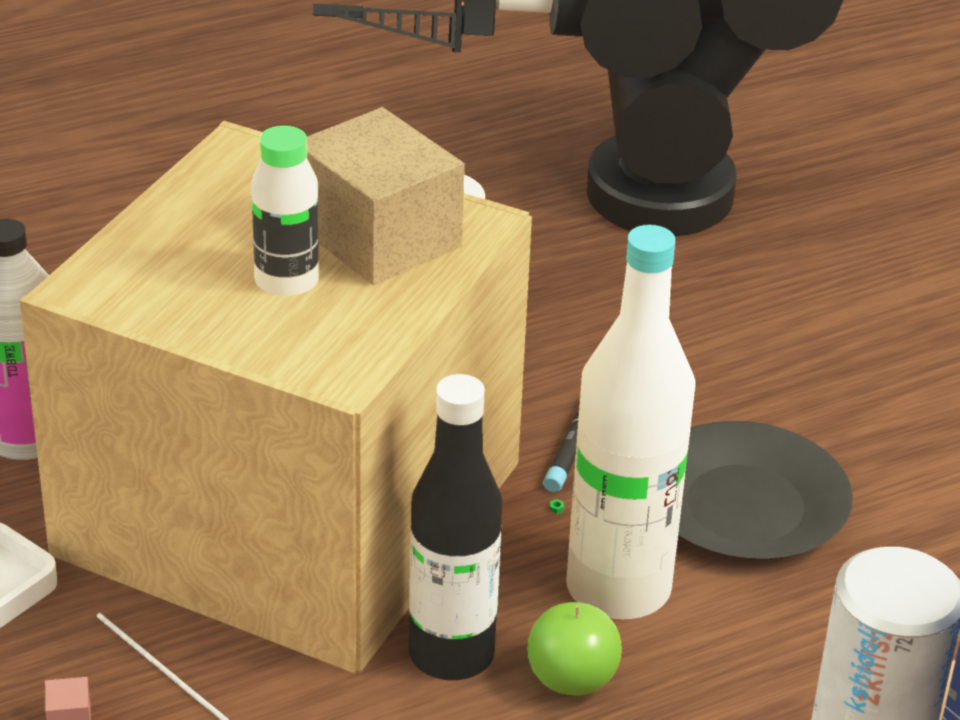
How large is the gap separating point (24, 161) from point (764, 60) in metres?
0.728

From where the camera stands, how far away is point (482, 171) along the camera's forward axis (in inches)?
80.43

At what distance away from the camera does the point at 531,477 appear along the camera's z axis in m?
1.707

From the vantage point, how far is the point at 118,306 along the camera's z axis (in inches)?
58.33

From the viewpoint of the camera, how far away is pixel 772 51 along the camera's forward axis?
7.327ft

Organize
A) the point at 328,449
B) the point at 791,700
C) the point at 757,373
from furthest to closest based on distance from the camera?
1. the point at 757,373
2. the point at 791,700
3. the point at 328,449

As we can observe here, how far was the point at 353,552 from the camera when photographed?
4.823 ft

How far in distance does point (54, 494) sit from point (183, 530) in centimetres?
10.8

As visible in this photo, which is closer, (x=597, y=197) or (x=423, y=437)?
(x=423, y=437)

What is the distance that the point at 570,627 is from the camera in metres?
1.498

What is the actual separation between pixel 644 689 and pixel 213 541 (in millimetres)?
311

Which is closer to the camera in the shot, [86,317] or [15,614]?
[86,317]

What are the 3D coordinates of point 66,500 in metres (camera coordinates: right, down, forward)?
(-0.291, 0.099, 1.578)

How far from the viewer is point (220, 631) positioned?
1.566 meters

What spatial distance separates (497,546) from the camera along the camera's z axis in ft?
4.872

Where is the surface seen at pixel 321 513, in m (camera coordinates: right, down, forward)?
(-0.103, 0.100, 1.463)

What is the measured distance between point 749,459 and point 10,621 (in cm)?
56.7

